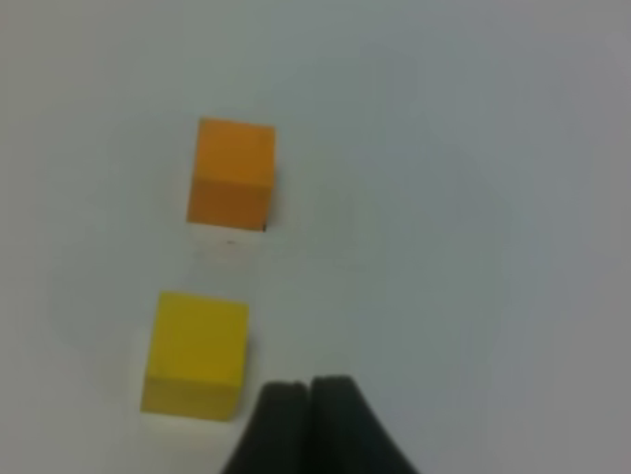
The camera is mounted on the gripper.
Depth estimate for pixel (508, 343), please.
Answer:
~17.5 in.
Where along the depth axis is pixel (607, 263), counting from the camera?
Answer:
~19.5 in.
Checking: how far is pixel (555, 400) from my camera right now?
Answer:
~17.0 in.
